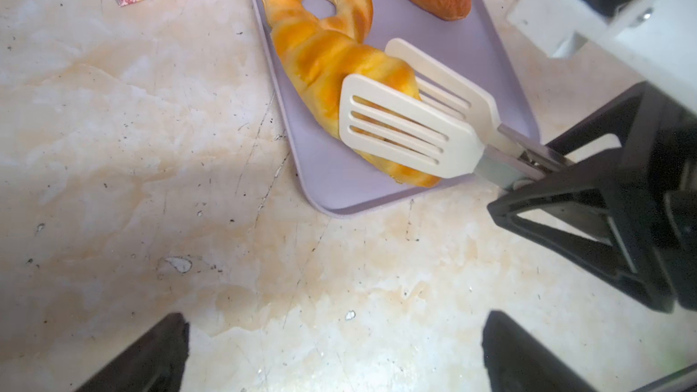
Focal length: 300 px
Q: How far is the golden braided roll @ (331,63) from me, looking through this camera? Round it. Say it as you would aloud.
A: twenty centimetres
Q: Are you pointing at the golden braided roll @ (331,63) closely enough that the miss is under 2 centimetres?
A: no
